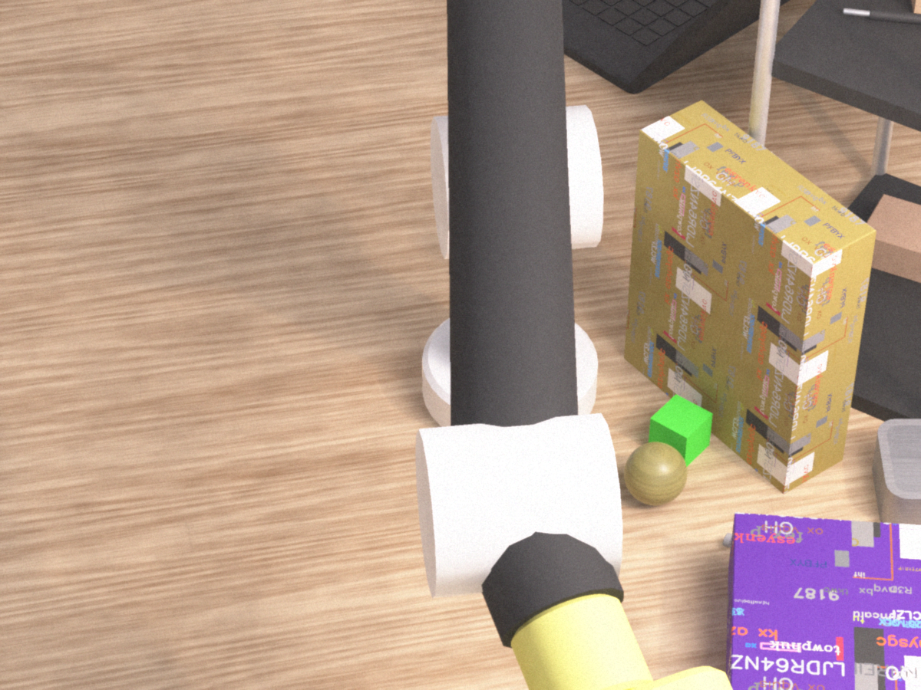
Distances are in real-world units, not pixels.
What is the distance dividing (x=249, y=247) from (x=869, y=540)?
1.797 ft

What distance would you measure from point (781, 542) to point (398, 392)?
32.1 centimetres

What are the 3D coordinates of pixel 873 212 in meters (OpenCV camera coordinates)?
(0.304, -0.097, 2.031)

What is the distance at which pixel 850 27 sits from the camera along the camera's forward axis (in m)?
1.817

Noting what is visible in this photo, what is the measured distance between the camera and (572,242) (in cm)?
180.3

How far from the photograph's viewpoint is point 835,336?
1.801 meters

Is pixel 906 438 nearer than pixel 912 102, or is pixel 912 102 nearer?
pixel 912 102

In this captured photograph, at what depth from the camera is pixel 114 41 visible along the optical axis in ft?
7.372

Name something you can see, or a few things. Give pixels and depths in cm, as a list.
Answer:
- cube (682, 428): 188.0 cm
- plug (886, 15): 181.7 cm

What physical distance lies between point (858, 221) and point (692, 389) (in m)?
0.209

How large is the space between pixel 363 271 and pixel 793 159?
358 millimetres

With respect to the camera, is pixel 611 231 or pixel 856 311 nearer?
pixel 856 311

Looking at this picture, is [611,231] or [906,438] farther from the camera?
[611,231]

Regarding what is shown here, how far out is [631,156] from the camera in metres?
2.143

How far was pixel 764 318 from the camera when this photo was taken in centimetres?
180.4

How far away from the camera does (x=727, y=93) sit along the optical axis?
220.3cm

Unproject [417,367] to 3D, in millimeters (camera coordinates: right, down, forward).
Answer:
(-31, 16, 1966)

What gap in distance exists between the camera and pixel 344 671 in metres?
1.758
